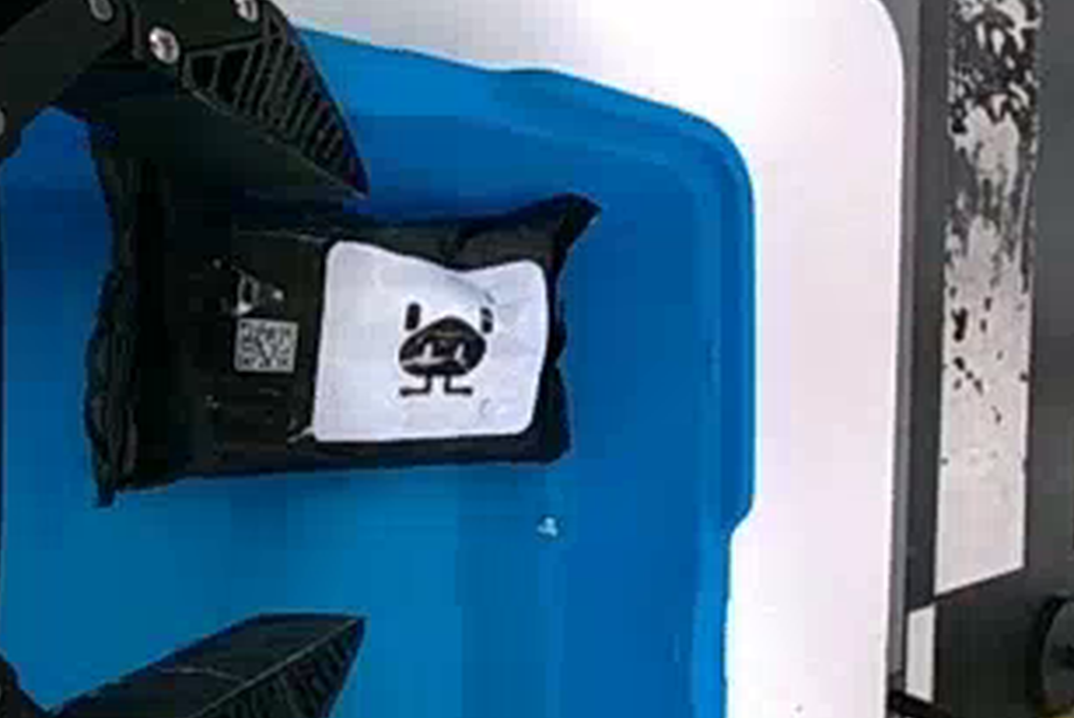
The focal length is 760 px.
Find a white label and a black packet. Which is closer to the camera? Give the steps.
White label: pixel (432, 351), depth: about 20.8 cm
Black packet: pixel (257, 376), depth: about 18.7 cm
Comparison: 18.7 < 20.8
Closer: black packet
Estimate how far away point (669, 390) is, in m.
0.239
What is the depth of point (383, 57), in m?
0.166
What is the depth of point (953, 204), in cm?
172.6
